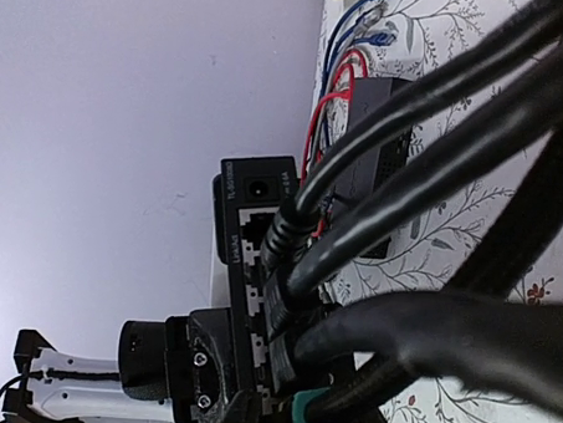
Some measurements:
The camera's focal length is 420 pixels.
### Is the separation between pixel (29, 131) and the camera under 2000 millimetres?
Yes.

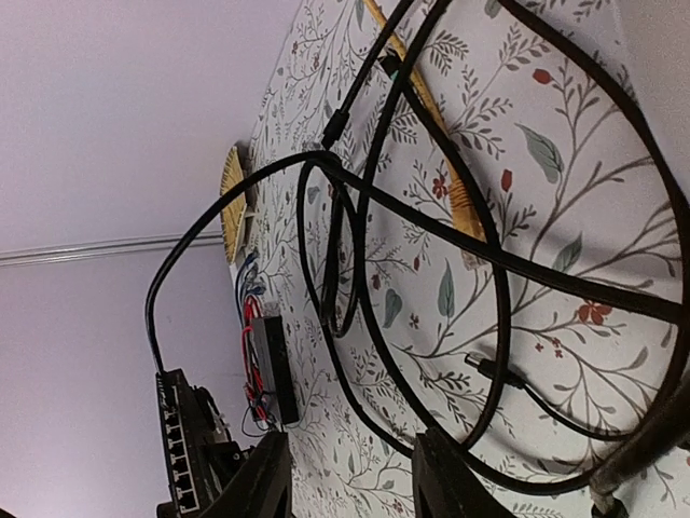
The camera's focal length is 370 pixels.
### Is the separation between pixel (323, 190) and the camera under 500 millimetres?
Yes.

